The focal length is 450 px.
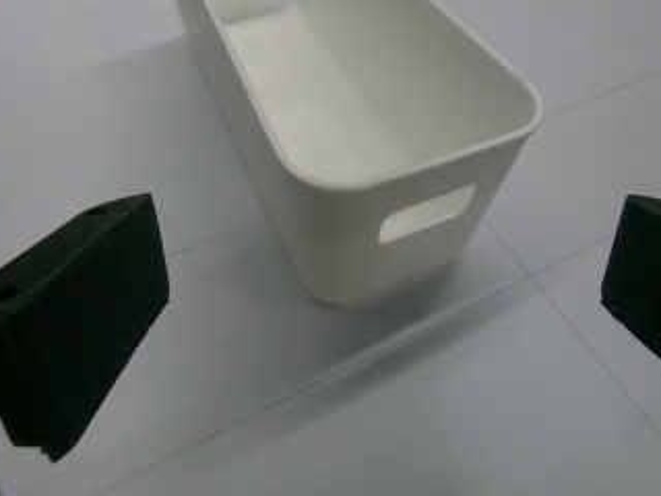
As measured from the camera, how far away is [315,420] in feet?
0.609

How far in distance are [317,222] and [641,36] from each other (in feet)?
1.164

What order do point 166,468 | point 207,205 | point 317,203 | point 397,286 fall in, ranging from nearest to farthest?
point 317,203
point 166,468
point 397,286
point 207,205

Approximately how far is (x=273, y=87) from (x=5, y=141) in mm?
163

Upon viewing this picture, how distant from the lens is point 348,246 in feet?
0.535

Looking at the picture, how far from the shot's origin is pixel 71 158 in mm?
268

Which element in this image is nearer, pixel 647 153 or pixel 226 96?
pixel 226 96

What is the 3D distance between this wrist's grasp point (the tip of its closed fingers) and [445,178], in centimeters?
5.2

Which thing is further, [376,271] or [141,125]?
[141,125]

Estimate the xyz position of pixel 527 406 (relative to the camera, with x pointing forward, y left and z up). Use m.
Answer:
(0.187, -0.085, -0.068)

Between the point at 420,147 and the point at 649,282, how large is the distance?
0.182m

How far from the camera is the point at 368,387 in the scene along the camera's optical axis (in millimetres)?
193

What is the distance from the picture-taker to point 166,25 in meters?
0.345

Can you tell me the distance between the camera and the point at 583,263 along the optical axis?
22.7 cm

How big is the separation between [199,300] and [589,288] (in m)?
0.193

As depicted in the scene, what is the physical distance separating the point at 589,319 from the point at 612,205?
8.0cm

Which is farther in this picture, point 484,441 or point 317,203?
point 484,441

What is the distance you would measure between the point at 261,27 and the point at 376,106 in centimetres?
12.4

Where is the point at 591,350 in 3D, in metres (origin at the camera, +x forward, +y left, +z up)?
(0.200, -0.121, -0.047)

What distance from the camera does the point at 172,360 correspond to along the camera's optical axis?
0.658 ft

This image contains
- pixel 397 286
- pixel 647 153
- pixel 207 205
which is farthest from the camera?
pixel 647 153

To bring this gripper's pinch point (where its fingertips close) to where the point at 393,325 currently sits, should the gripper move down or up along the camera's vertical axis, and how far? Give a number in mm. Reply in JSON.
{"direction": "down", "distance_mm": 41}

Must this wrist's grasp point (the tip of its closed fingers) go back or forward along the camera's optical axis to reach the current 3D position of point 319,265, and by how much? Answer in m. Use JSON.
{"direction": "forward", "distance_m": 0.071}

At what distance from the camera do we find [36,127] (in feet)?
0.925

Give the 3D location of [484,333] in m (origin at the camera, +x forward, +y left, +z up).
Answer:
(0.206, -0.072, -0.040)

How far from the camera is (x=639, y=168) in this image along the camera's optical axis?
264 millimetres

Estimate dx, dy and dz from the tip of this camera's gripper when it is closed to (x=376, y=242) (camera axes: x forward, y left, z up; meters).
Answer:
(0.061, -0.007, -0.003)
